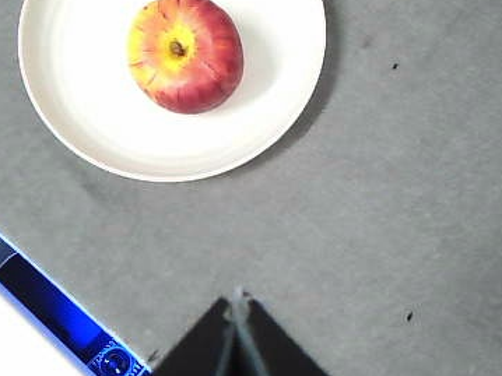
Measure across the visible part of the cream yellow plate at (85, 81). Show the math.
True span: about 20.1 cm
Edges: (18, 37), (326, 37)
Span in the image = 326 - 18 = 308 px
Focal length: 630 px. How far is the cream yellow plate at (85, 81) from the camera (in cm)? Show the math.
Depth = focal length * true span / span in the image = 630 * 20.1 / 308 = 41.1 cm
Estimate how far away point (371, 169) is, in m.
0.411
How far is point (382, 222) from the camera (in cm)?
40.4
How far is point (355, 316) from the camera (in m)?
0.394
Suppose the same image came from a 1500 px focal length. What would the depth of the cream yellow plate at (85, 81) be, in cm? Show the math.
Depth = focal length * true span / span in the image = 1500 * 20.1 / 308 = 97.9 cm
